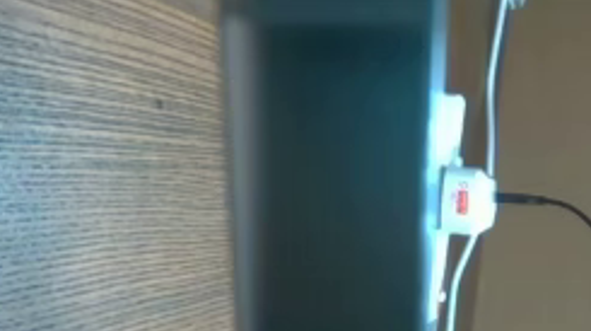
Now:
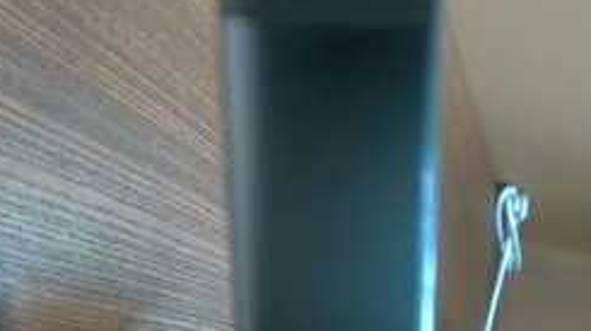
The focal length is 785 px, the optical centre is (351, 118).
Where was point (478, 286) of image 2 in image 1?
[477, 34]
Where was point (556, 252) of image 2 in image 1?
out of view
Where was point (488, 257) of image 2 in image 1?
out of view
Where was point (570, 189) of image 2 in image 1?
out of view
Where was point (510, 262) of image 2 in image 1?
out of view
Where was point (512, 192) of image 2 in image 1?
out of view
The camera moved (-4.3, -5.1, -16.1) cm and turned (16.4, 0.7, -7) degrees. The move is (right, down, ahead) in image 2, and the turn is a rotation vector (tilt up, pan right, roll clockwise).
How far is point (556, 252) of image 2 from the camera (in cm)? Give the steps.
Same point in image 1: out of view, so can't triangulate
Depth by eye ~ 111.5 cm
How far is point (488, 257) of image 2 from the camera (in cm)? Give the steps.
Same point in image 1: out of view, so can't triangulate
Depth by eye ~ 93.7 cm
